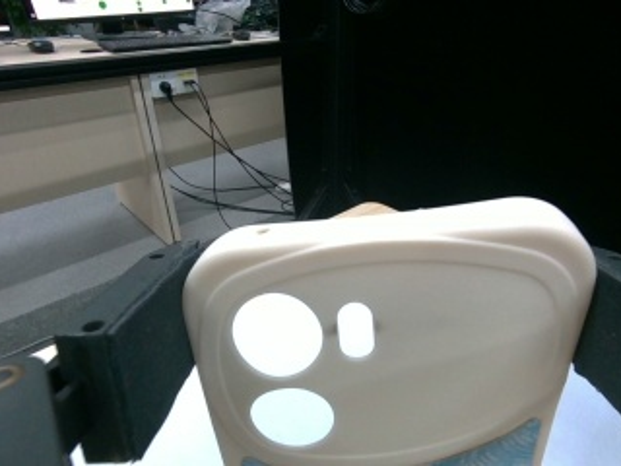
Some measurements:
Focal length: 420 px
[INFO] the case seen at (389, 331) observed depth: 81 mm
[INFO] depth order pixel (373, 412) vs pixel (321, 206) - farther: pixel (321, 206)
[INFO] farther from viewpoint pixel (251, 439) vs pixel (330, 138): pixel (330, 138)
